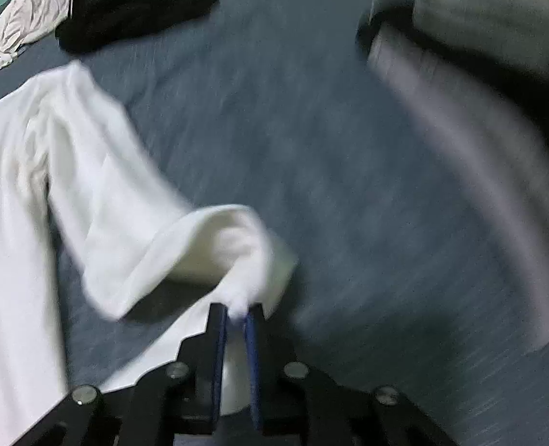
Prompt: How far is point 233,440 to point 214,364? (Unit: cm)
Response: 7.7 centimeters

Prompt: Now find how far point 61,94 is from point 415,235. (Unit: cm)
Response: 38.3 centimeters

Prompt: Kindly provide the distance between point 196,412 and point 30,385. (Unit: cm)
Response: 14.4 centimeters

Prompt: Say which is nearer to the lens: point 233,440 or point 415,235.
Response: Point 233,440

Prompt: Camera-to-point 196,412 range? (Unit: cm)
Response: 6.1 centimeters

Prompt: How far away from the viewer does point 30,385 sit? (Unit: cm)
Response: 11.2 centimeters

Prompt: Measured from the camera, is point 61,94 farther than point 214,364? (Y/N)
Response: Y

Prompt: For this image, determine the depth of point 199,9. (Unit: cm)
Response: 37.4 centimeters

